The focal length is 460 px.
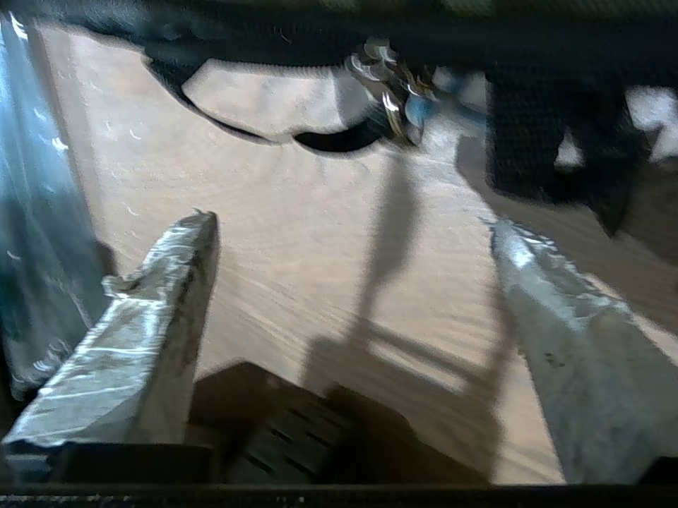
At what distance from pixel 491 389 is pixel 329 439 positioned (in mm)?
119

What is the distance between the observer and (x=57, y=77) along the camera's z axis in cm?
43.1

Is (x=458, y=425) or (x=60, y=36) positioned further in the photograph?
(x=60, y=36)

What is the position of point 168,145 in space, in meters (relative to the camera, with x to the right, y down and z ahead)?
(-0.148, -0.094, 0.388)

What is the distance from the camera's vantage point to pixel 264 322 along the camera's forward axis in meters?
0.408

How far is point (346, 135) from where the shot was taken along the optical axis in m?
0.247

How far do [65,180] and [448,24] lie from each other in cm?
48.5

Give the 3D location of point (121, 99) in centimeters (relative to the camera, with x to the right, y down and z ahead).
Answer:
(-19.5, -13.8, 39.8)

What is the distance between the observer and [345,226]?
323 mm

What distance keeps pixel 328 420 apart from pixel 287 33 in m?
0.296

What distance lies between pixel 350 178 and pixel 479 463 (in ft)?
0.756

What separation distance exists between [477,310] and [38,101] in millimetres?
451

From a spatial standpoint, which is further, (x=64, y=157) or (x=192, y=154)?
(x=64, y=157)

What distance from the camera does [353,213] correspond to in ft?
1.036

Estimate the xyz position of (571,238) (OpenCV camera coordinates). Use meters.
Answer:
(0.125, -0.008, 0.250)

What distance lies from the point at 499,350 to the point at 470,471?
0.381 feet

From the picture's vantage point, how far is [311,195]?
0.329 metres

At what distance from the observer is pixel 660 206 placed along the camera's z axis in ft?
0.738

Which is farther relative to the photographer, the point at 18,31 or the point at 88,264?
the point at 88,264

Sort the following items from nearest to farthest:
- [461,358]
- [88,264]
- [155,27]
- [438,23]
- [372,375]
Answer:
[438,23] < [155,27] < [461,358] < [372,375] < [88,264]

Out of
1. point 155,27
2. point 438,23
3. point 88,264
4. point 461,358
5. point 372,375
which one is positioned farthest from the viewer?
point 88,264

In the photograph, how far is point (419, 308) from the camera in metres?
0.317

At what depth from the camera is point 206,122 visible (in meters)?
0.355
